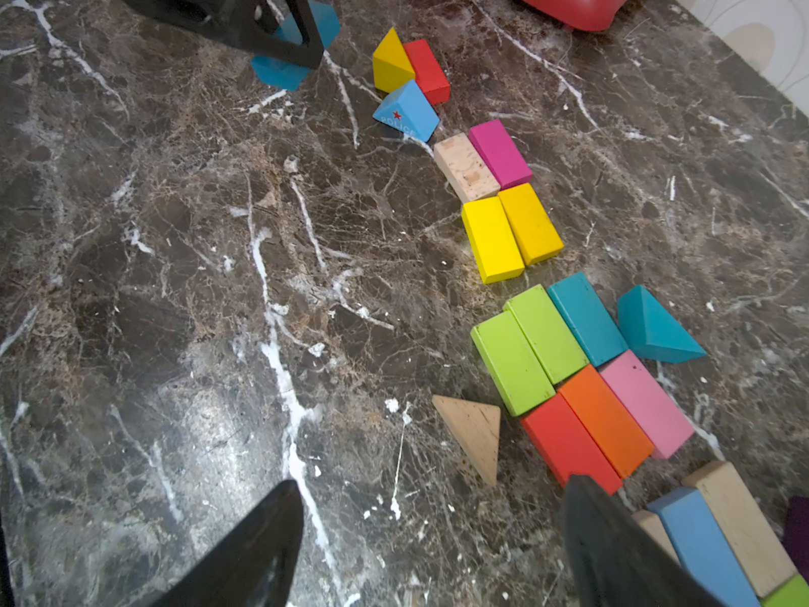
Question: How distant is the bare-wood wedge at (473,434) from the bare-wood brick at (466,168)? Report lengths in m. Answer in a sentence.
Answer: They're about 0.190m apart.

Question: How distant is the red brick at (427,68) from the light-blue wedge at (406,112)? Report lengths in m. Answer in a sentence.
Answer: They're about 0.057m apart.

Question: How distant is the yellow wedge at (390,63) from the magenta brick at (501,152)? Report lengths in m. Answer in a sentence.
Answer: They're about 0.119m apart.

